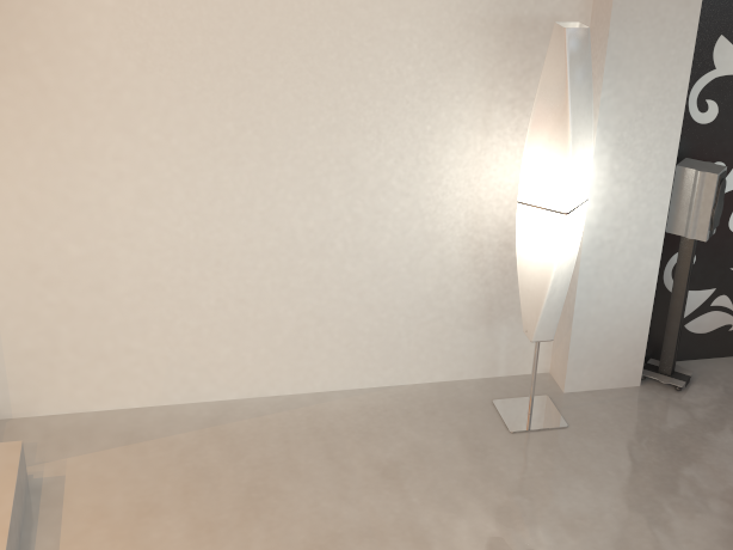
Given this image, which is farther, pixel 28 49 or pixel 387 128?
pixel 387 128

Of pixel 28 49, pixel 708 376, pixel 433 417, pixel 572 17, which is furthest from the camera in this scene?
pixel 708 376

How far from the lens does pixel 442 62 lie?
4441 mm

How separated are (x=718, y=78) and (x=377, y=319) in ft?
6.21

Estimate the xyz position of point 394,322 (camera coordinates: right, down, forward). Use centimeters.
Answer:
(13, 22, 491)

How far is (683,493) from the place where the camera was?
431cm

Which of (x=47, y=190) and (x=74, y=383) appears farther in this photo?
(x=74, y=383)

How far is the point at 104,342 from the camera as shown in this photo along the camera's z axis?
4672 millimetres

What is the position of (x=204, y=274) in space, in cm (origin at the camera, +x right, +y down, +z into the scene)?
(-69, 0, 463)

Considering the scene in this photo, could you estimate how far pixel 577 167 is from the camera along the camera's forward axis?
13.9 ft

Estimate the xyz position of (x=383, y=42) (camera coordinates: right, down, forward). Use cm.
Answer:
(7, -95, 436)

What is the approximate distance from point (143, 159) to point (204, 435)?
121cm

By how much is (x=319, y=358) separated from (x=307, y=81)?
1292 millimetres

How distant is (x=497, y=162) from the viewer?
4.68 meters

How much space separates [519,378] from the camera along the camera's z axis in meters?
5.15

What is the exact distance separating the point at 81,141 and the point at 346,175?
1079mm

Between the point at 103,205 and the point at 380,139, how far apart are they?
1.17m

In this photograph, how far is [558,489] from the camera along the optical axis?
14.2ft

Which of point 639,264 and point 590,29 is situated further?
point 639,264

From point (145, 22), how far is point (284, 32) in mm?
534

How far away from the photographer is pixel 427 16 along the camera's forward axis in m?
4.35

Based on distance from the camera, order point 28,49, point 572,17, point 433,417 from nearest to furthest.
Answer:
point 28,49 < point 572,17 < point 433,417

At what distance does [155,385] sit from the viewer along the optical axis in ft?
15.8
